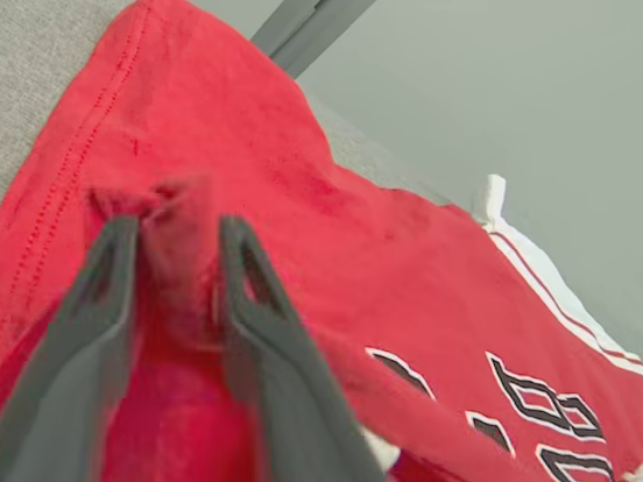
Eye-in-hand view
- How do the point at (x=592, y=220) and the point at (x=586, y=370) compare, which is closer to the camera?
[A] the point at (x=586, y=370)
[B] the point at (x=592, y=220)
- A
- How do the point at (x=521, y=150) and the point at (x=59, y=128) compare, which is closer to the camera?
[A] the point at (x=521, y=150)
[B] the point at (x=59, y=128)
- B
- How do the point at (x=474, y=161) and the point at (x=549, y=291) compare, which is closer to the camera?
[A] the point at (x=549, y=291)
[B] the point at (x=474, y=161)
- A
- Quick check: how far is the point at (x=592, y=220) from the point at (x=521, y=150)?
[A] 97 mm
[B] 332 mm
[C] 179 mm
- C
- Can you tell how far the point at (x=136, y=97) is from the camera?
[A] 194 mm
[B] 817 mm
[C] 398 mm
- A
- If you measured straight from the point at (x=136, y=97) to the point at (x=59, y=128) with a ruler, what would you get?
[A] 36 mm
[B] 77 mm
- A
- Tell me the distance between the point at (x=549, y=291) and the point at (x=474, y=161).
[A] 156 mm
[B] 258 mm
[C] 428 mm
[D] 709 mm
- C
